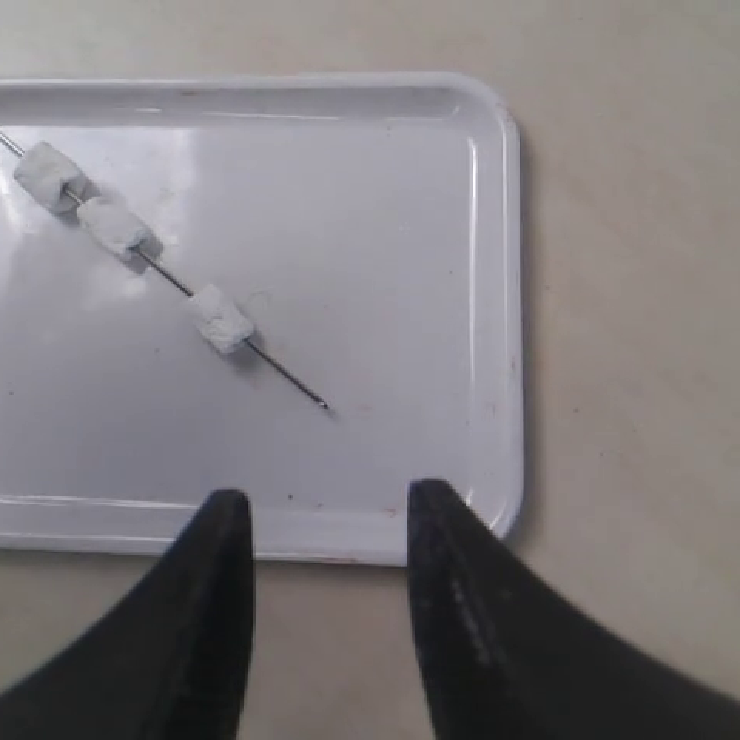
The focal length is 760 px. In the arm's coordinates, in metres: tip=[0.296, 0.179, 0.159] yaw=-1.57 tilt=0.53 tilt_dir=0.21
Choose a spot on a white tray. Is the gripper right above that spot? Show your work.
White tray: at (48, 407)
Going straight down, the gripper lands at: (370, 502)
Offset right in the image ~ -0.131 m
Offset up in the image ~ 0.035 m
Image right, in the arm's axes = (cos(yaw), sin(yaw)) = (cos(-1.57), sin(-1.57)) = (0.001, -1.000)
Image up, in the arm's axes = (-sin(yaw), cos(yaw)) = (1.000, 0.001)
Move = offset right * image right + offset up * image up = -0.131 * (0.001, -1.000) + 0.035 * (1.000, 0.001) = (0.035, 0.131) m
New position = tip + move = (0.296, 0.179) + (0.035, 0.131) = (0.331, 0.310) m
Length of the move = sqrt(0.035**2 + 0.131**2) = 0.136 m
Lined up (within 0.02 m)? 0.136 >= 0.02, so no
